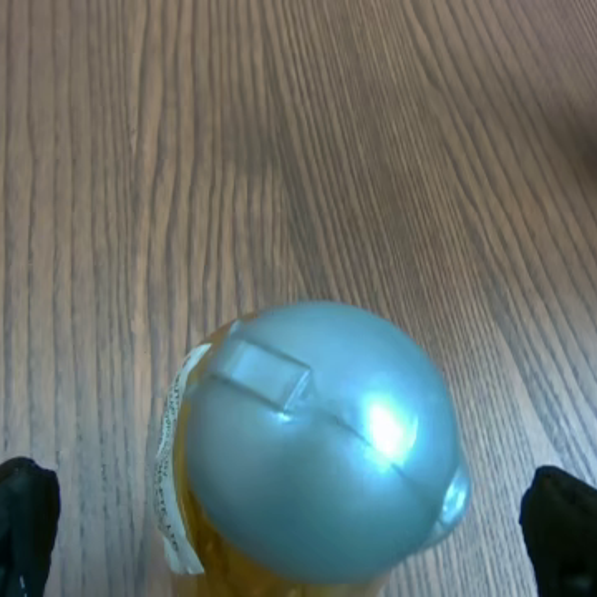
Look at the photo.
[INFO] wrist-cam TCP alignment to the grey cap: Right by 0.5 cm; up by 3.3 cm.
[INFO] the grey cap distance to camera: 5.3 cm.
